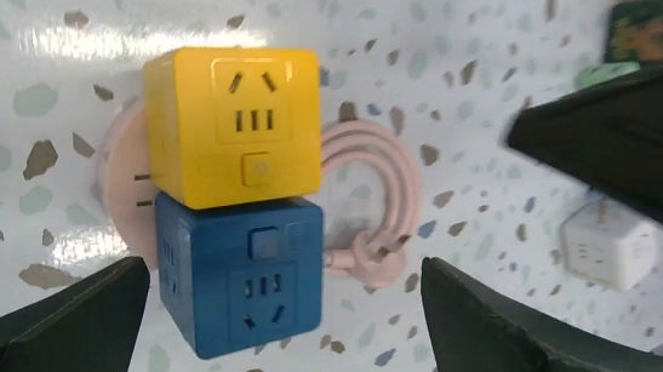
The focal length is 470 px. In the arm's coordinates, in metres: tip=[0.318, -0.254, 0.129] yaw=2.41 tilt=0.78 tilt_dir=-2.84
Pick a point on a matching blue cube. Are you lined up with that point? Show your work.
Matching blue cube: pixel (240, 265)
Spot straight below the gripper: (237, 234)
Error right in the image ≈ 0.001 m
Error up in the image ≈ -0.013 m
Image right, in the arm's axes = (cos(yaw), sin(yaw)) = (cos(2.41), sin(2.41)) = (-0.744, 0.668)
Image up, in the arm's axes = (-sin(yaw), cos(yaw)) = (-0.668, -0.744)
Move = error right * image right + error up * image up = 0.001 * (-0.744, 0.668) + (-0.013) * (-0.668, -0.744) = (0.008, 0.010) m
New position = tip + move = (0.318, -0.254) + (0.008, 0.010) = (0.326, -0.244) m
Distance to move = sqrt(0.008^2 + 0.010^2) = 0.013 m
Lined up (within 0.02 m)? 0.013 < 0.02, so yes
